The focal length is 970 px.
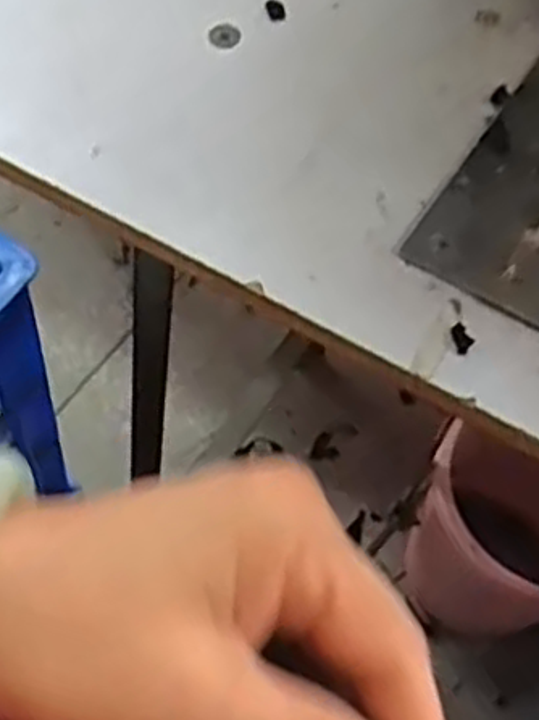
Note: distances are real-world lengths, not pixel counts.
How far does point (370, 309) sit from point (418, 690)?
0.764 feet

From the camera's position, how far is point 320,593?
8.00 inches

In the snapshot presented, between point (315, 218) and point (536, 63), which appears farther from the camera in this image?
point (536, 63)

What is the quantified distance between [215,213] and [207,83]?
0.248 feet

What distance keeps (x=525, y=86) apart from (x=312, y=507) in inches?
13.47

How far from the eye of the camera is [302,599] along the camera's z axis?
7.97 inches

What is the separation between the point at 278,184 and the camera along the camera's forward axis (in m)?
0.47

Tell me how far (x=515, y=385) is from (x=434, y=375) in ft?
0.11

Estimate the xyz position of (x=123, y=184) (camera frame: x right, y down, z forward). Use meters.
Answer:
(-0.069, -0.078, 0.467)

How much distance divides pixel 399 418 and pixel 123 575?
1015mm

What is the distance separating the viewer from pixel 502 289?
17.08 inches

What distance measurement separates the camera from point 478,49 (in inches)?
20.14

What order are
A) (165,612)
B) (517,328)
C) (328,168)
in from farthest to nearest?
1. (328,168)
2. (517,328)
3. (165,612)

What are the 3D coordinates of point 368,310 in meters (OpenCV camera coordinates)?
(0.041, -0.018, 0.427)

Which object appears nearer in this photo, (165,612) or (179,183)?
(165,612)

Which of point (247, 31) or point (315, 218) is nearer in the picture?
point (315, 218)

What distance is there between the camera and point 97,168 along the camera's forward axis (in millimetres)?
464

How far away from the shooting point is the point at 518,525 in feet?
3.19

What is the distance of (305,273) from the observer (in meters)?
0.44

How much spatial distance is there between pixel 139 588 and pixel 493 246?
292 millimetres

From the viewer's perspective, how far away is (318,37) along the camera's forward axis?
51.1cm

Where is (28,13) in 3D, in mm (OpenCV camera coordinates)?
(-117, -161, 495)

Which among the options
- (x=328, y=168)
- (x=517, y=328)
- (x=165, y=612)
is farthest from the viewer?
(x=328, y=168)
